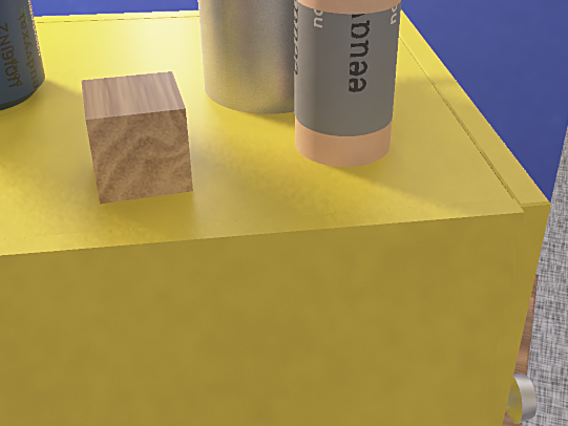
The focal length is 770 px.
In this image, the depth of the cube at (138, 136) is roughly 11.8in.
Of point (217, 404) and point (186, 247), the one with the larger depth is point (217, 404).
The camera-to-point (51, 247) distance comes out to 11.3in.
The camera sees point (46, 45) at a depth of 17.9in.
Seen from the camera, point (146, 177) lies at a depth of 12.2in.
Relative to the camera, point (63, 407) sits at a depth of 12.9in.
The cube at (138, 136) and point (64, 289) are 2.5in apart.
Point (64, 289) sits 11.6in from the camera.
